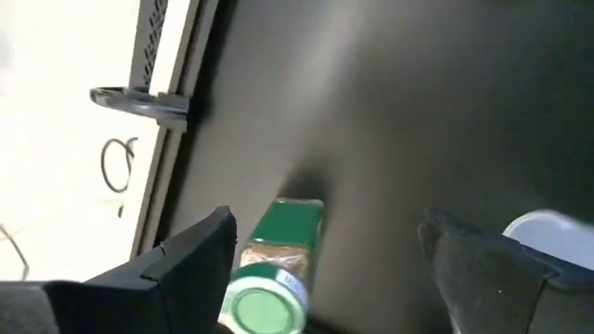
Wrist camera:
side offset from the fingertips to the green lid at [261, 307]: Left: 1.1 inches.
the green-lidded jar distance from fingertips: 1.9 inches.
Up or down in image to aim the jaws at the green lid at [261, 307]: Down.
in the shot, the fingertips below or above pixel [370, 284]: Above.
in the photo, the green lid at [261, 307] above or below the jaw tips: Below.
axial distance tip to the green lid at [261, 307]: 0.5 inches.
